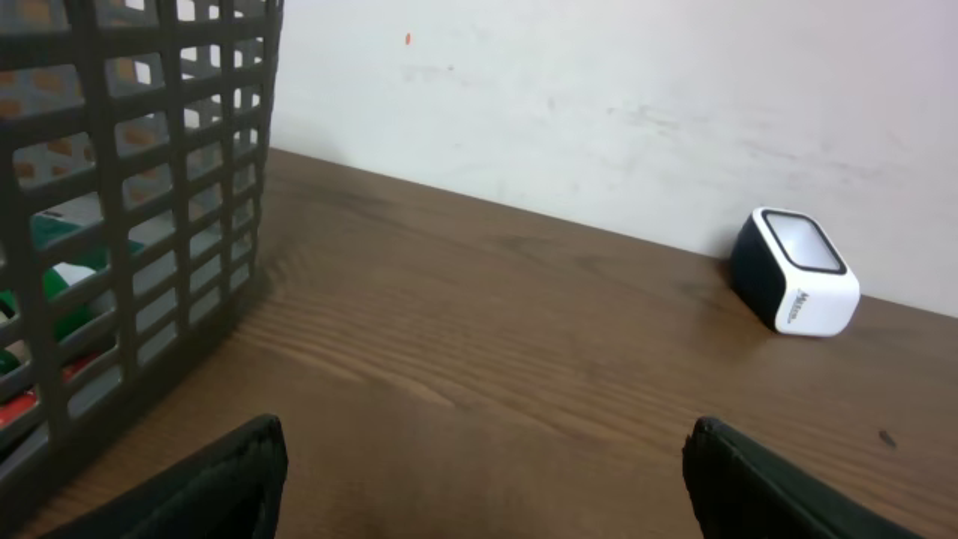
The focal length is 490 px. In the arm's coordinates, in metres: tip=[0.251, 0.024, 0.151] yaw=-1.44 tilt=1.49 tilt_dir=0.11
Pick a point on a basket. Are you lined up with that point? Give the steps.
Basket: at (135, 166)
Where the gripper would land if lowered straight down: below the image
Error right in the image ≈ -0.134 m
Error up in the image ≈ 0.115 m
Image right, in the arm's axes = (cos(yaw), sin(yaw)) = (cos(-1.44), sin(-1.44)) = (0.130, -0.991)
Image up, in the arm's axes = (-sin(yaw), cos(yaw)) = (0.991, 0.130)
Move = error right * image right + error up * image up = -0.134 * (0.130, -0.991) + 0.115 * (0.991, 0.130) = (0.097, 0.148) m
Target = tip + move = (0.251, 0.024) + (0.097, 0.148) = (0.348, 0.172) m
Length of the move = sqrt(0.097^2 + 0.148^2) = 0.177 m
Lined up (within 0.02 m)? 0.177 >= 0.02, so no
